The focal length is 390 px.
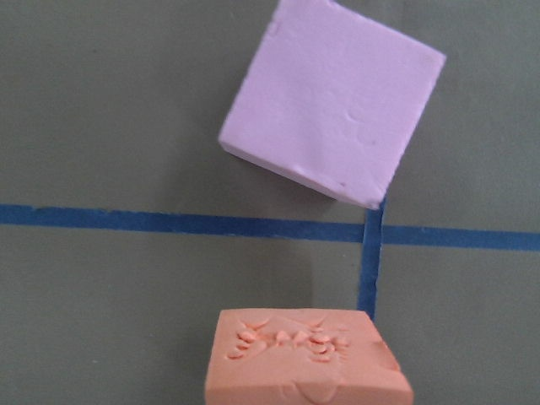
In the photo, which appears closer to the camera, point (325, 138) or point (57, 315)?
point (325, 138)

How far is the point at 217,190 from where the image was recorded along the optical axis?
19.2 cm

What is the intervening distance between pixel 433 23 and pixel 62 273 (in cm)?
21.9

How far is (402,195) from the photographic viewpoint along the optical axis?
0.653 feet

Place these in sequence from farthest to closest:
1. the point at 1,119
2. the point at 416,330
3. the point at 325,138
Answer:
1. the point at 416,330
2. the point at 1,119
3. the point at 325,138

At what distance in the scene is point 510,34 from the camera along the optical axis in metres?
0.20

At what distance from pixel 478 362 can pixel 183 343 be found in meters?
0.15

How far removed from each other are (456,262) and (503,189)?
4.5 centimetres

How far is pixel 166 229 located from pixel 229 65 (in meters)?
0.09

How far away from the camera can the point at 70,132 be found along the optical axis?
18.5cm

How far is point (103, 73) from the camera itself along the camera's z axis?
0.605 feet

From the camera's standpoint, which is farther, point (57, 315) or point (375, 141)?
point (57, 315)

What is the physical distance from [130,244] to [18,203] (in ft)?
0.18

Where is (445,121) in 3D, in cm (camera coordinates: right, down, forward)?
(8.9, -4.2, 19.8)

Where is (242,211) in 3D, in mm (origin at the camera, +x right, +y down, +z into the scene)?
(-14, 3, 194)

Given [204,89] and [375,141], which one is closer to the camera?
[375,141]

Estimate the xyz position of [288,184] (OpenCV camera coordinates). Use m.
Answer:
(0.009, -0.010, 0.195)

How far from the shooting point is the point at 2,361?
0.19m

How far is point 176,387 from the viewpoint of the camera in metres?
0.20

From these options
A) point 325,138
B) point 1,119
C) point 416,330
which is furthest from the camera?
point 416,330

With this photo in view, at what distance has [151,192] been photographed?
0.19 metres

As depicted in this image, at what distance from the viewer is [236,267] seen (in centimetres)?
19.5

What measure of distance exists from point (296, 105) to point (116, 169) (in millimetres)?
100
